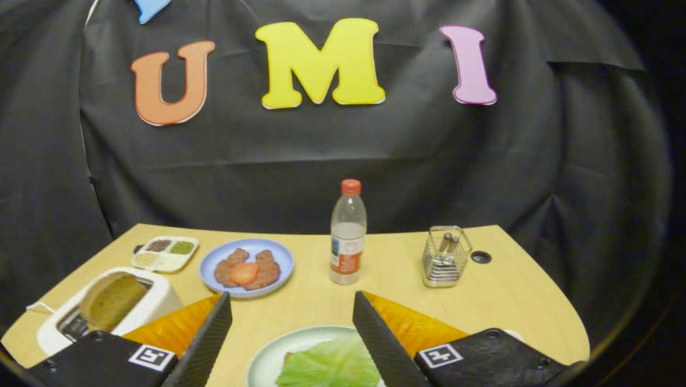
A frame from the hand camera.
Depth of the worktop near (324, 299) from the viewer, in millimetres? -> 438 mm
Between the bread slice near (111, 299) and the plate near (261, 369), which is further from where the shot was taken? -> The plate
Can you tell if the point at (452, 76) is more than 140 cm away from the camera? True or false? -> False
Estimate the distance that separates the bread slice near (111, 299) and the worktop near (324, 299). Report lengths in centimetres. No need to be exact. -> 36 cm
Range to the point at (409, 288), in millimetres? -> 467 mm
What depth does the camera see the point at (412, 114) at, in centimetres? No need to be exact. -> 71 cm
